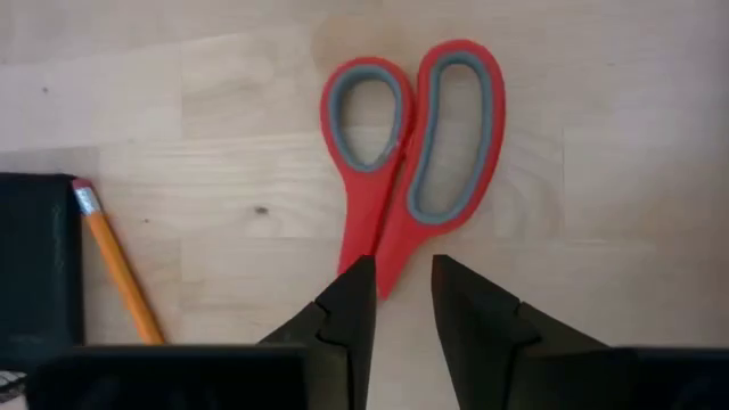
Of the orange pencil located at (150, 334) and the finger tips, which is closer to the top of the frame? the finger tips
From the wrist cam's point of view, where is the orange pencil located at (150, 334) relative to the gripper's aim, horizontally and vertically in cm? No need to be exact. left: 12 cm, down: 7 cm
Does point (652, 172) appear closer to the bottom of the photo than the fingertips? no
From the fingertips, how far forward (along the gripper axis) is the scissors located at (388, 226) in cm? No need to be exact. about 4 cm
